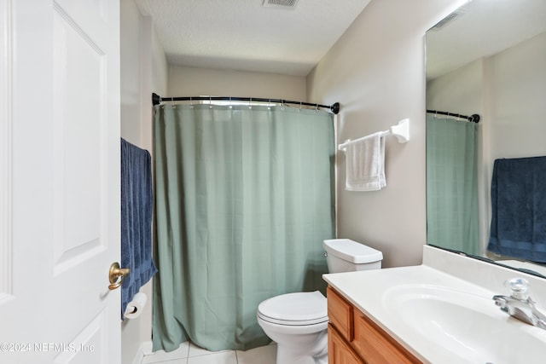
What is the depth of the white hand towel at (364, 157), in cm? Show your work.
Opposite edges: (366, 136), (366, 191)
Actual size: about 34.7 cm
Size in the image = 191 - 136 = 55 px
Focal length: about 250 px
Distance = focal length * actual size / size in the image = 250 * 34.7 / 55 = 157.7 cm
